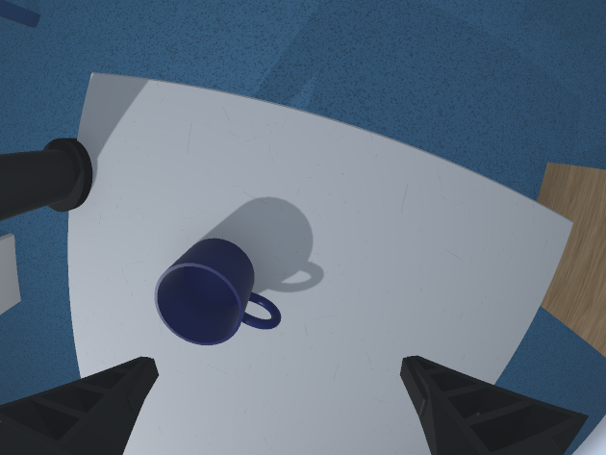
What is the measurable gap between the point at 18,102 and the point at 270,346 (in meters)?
1.942

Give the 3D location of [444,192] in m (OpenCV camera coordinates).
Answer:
(0.155, -0.038, 0.304)

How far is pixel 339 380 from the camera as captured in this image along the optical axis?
1.194ft

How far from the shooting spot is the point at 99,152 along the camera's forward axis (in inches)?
11.38

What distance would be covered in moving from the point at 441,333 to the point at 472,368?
10.5cm

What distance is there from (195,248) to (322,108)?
3.328ft

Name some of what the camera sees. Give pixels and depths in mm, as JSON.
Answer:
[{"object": "mug", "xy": [209, 296], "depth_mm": 328}]

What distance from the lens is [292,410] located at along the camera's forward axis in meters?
0.378

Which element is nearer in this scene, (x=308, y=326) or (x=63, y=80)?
(x=308, y=326)

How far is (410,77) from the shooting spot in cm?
111.2

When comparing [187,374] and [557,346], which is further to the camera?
[557,346]

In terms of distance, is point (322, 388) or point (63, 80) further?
point (63, 80)

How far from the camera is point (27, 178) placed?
0.653ft

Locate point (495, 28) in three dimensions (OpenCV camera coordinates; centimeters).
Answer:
(93.2, -96.5, 103.2)

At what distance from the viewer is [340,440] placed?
398mm

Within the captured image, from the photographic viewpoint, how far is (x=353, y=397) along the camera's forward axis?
373 millimetres

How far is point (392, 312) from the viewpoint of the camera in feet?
1.111

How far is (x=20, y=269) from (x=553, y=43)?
341.9 cm
